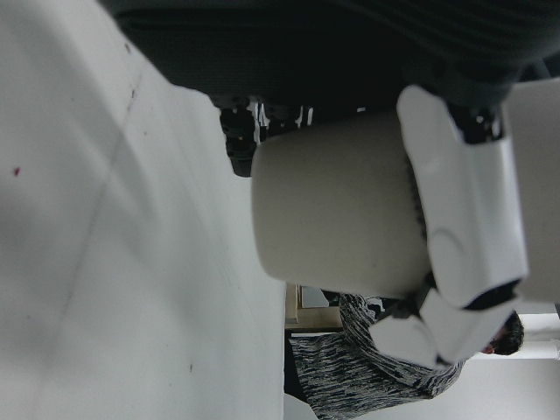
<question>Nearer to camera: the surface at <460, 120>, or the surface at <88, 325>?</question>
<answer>the surface at <460, 120></answer>
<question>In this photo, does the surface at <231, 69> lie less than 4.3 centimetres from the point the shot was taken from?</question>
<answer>no</answer>
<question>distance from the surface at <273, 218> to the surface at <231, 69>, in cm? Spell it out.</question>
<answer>four centimetres</answer>
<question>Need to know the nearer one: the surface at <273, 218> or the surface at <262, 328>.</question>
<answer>the surface at <273, 218></answer>
